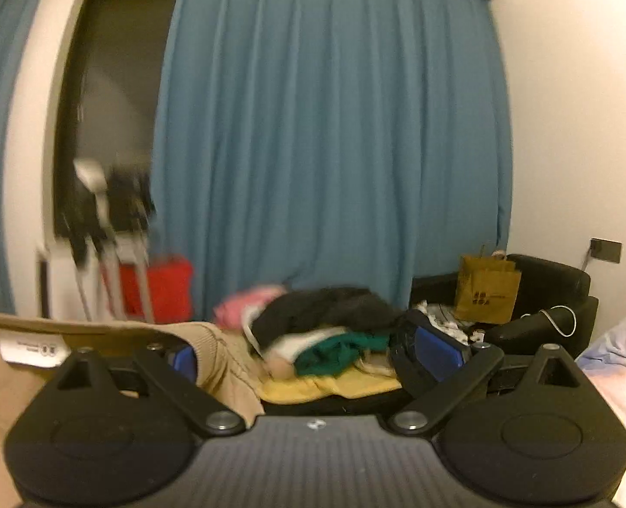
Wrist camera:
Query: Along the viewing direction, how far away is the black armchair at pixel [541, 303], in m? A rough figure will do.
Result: 1.17
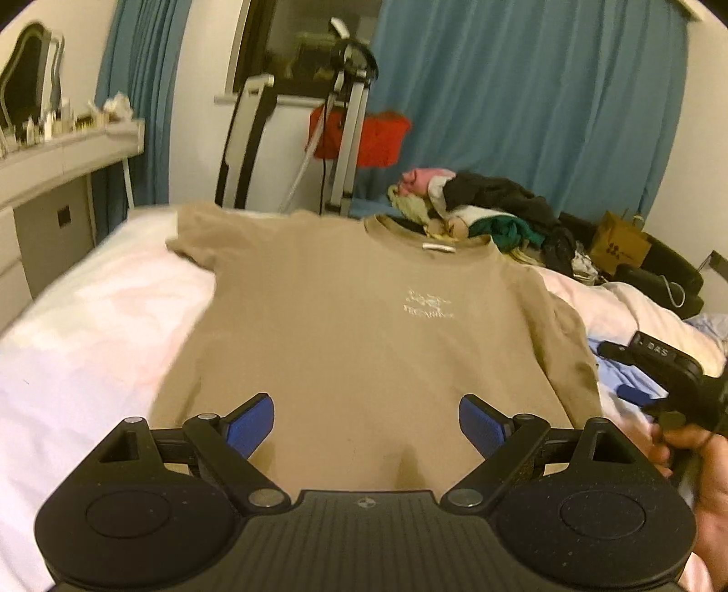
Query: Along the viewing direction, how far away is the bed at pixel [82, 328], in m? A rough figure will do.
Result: 0.24
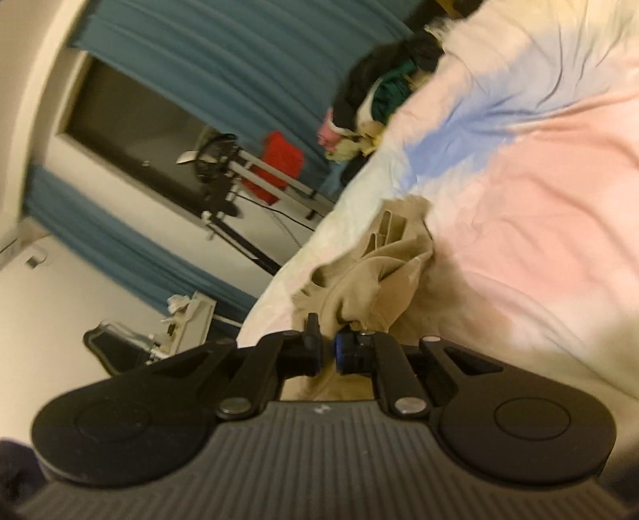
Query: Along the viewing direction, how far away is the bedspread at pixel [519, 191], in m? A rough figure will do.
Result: 0.26
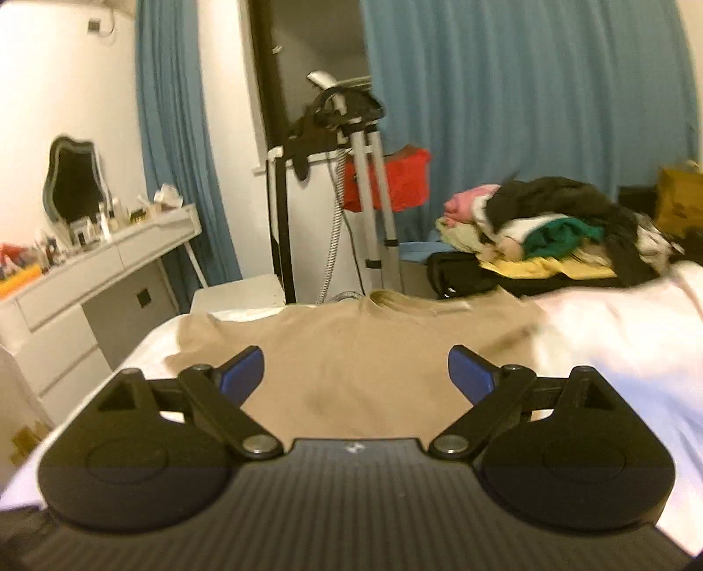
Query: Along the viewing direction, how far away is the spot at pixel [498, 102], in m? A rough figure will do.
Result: 1.01
